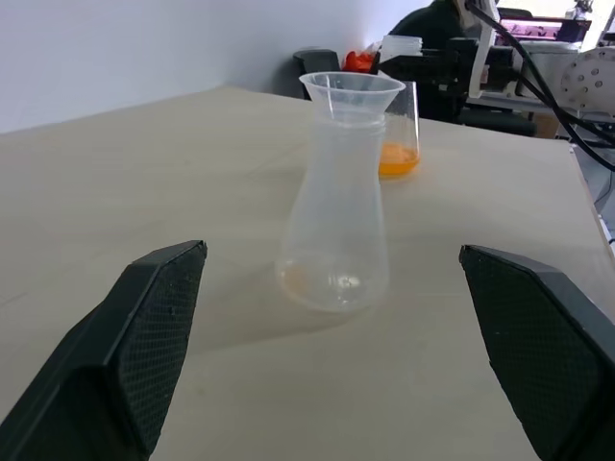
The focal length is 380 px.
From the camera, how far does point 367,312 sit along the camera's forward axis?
26.8 centimetres

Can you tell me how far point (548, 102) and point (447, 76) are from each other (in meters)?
0.095

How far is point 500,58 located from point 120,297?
0.397m

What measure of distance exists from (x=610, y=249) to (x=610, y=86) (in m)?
0.159

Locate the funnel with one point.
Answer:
(351, 92)

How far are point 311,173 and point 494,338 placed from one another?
0.579 ft

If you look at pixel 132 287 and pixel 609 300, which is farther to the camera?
pixel 609 300

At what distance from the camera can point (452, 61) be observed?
0.368 metres

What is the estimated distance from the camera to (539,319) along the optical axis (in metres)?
0.070

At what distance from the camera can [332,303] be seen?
27.0 centimetres

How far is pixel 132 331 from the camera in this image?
0.061 metres

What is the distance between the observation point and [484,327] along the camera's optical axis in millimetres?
91

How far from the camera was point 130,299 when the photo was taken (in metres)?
0.066

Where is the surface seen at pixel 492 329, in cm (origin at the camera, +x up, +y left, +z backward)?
(-2.3, -4.3, -8.7)

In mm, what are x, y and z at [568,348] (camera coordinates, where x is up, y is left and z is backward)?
(-20, -44, -63)

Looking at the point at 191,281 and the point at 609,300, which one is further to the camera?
the point at 609,300

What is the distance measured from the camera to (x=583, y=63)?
1.071 feet

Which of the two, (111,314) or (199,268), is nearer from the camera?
(111,314)
